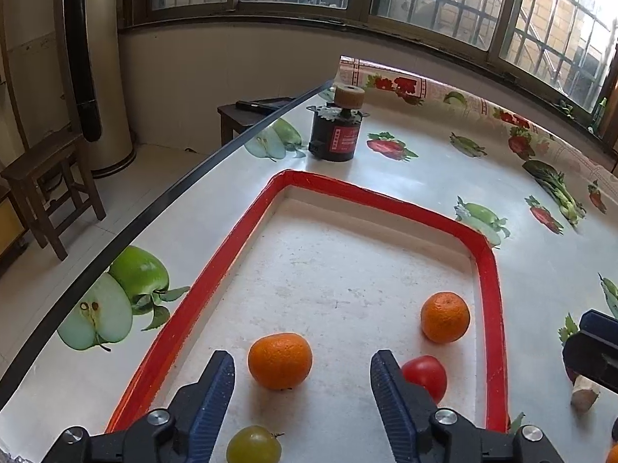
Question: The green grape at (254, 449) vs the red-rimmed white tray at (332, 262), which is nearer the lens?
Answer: The green grape.

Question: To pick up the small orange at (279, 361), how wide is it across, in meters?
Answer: Approximately 0.035 m.

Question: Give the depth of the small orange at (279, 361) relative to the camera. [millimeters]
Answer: Approximately 156 mm.

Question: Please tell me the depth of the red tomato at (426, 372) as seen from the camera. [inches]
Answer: Approximately 6.4 in.

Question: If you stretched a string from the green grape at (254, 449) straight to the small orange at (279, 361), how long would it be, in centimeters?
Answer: Approximately 4.8 cm.

